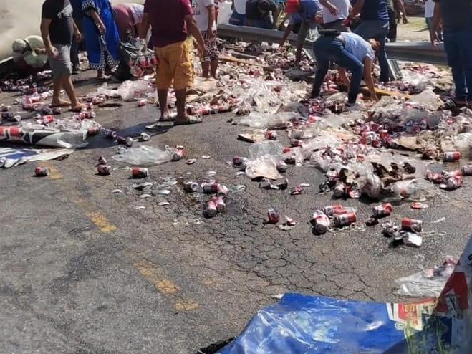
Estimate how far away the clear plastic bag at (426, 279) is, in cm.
375.4
